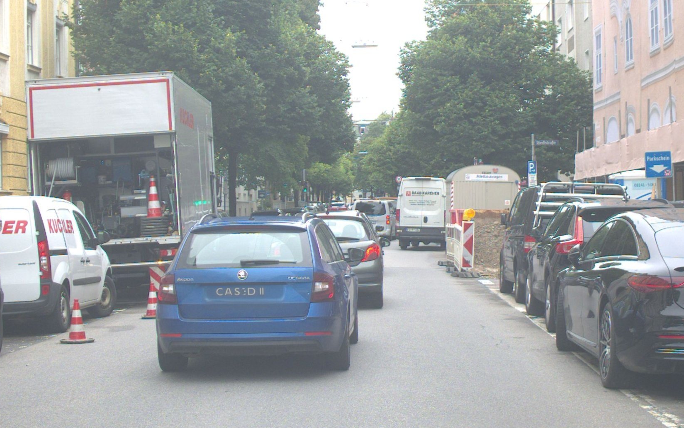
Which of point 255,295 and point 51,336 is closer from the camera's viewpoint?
point 255,295

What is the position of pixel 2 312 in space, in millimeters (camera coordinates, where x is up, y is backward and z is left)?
(-1015, -14775, 3529)

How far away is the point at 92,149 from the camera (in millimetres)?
25948

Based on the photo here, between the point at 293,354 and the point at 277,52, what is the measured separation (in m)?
30.8

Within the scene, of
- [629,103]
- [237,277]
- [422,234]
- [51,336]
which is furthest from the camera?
[422,234]

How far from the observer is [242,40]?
40.6 metres

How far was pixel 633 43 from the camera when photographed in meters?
44.7

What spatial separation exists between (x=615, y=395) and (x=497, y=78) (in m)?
47.2

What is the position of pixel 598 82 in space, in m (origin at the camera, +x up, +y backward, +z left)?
(5.24, -57.36, -10.34)

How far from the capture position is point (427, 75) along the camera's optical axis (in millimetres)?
58228

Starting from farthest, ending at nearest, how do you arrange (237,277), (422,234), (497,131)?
(497,131) → (422,234) → (237,277)

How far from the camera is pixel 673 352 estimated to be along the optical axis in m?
10.9

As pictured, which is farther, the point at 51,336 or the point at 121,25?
the point at 121,25

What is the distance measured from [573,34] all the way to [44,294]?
5816 cm

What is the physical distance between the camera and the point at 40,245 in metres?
17.8

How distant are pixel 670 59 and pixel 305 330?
28949mm

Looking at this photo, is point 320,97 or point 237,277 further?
point 320,97

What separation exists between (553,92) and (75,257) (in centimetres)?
4117

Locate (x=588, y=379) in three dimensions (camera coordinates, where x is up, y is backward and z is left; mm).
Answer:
(-1480, -12852, -2230)

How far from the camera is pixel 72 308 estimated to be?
1798 cm

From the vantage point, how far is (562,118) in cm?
5771

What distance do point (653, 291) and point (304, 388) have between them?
2.98 meters

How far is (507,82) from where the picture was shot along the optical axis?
57.1 m
